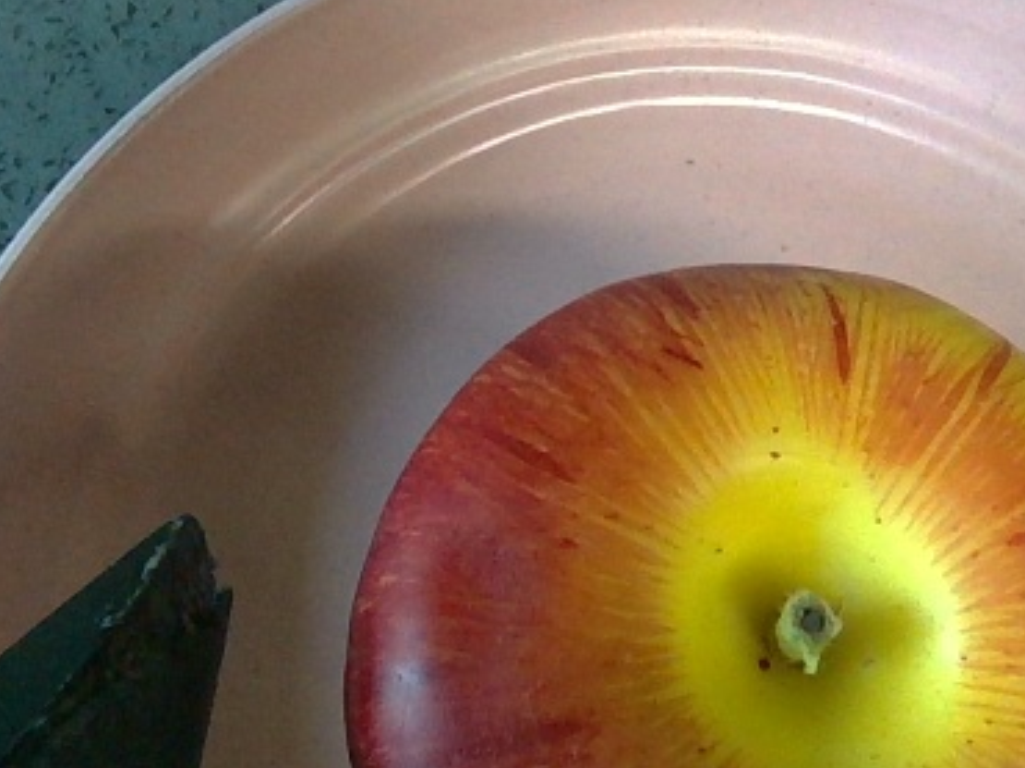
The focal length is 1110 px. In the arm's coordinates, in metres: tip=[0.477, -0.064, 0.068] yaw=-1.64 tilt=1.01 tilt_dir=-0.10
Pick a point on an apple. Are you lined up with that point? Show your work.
Apple: pixel (777, 622)
Going straight down, the gripper lands at: (655, 532)
Error right in the image ~ 0.004 m
Error up in the image ~ -0.013 m
Image right, in the arm's axes = (cos(yaw), sin(yaw)) = (cos(-1.64), sin(-1.64)) = (-0.069, -0.998)
Image up, in the arm's axes = (-sin(yaw), cos(yaw)) = (0.998, -0.069)
Move = error right * image right + error up * image up = 0.004 * (-0.069, -0.998) + (-0.013) * (0.998, -0.069) = (-0.013, -0.003) m
Goal = tip + move = (0.477, -0.064) + (-0.013, -0.003) = (0.464, -0.067) m
Length of the move = sqrt((-0.013)**2 + (-0.003)**2) = 0.013 m
Lined up (within 0.02 m)? 0.013 < 0.02, so yes
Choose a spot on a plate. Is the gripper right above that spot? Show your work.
Plate: pixel (538, 103)
Going straight down, the gripper lands at: (655, 532)
Error right in the image ~ -0.011 m
Error up in the image ~ 0.068 m
Image right, in the arm's axes = (cos(yaw), sin(yaw)) = (cos(-1.64), sin(-1.64)) = (-0.069, -0.998)
Image up, in the arm's axes = (-sin(yaw), cos(yaw)) = (0.998, -0.069)
Move = error right * image right + error up * image up = -0.011 * (-0.069, -0.998) + 0.068 * (0.998, -0.069) = (0.069, 0.006) m
Goal = tip + move = (0.477, -0.064) + (0.069, 0.006) = (0.546, -0.058) m
Length of the move = sqrt(0.069**2 + 0.006**2) = 0.069 m
Lined up (within 0.02 m)? 0.069 >= 0.02, so no
